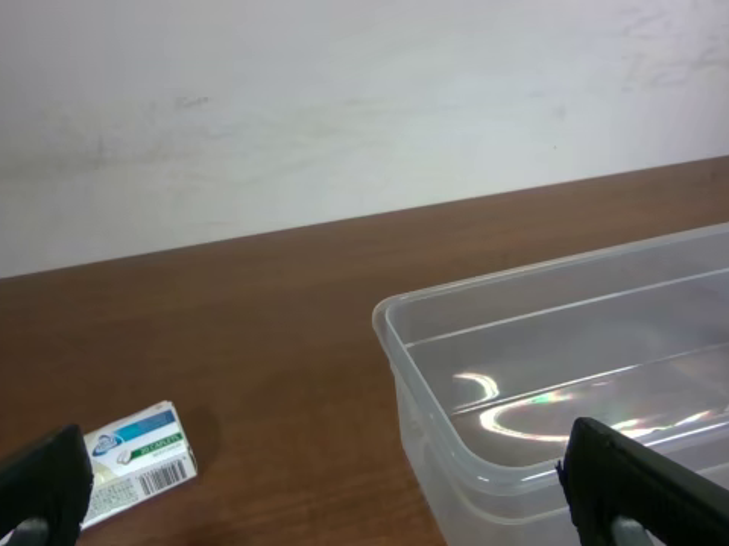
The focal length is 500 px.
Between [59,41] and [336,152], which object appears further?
[336,152]

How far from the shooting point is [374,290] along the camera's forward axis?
481 millimetres

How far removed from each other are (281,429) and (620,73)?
1.973 ft

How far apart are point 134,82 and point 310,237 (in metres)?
0.26

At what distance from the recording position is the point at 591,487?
0.09 meters

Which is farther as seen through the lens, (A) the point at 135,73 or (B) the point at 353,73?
(B) the point at 353,73

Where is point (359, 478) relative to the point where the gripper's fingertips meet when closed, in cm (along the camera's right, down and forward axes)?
(0.4, 8.9, 20.0)

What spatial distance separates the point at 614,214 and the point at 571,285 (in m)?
0.33

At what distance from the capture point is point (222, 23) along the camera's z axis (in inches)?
19.74

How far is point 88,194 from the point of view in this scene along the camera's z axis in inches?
21.34

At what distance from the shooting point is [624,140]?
0.68 meters

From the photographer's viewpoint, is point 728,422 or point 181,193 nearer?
point 728,422

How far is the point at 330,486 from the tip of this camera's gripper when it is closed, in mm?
218

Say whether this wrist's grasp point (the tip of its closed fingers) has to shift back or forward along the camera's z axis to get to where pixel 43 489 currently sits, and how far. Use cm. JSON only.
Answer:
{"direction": "back", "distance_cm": 1.8}

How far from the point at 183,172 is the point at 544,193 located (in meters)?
0.46

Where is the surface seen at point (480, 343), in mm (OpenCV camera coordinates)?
(71, 43, 309)

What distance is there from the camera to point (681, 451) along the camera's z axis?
7.88 inches

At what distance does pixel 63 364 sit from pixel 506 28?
58.2cm

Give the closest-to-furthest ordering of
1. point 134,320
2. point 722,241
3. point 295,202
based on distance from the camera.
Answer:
1. point 722,241
2. point 134,320
3. point 295,202

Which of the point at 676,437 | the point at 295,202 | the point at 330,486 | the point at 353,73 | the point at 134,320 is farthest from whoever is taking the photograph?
the point at 295,202

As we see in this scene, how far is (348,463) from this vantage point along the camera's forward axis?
0.30m

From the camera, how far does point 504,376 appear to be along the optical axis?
32.9cm

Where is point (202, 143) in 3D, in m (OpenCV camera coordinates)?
(-0.184, -0.147, 0.549)

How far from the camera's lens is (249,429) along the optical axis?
33.3 centimetres

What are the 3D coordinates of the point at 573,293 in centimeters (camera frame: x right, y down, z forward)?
(12.8, 1.3, 31.2)

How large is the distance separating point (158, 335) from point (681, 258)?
410 millimetres

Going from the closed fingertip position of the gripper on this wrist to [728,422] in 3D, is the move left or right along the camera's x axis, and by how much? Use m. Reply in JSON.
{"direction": "right", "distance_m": 0.152}
